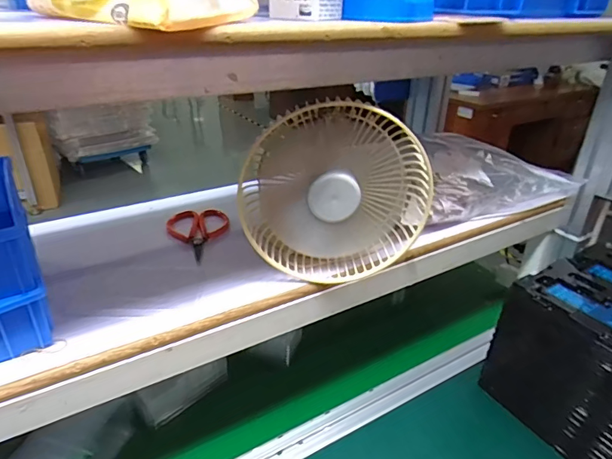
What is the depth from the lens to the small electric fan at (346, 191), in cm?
47.8
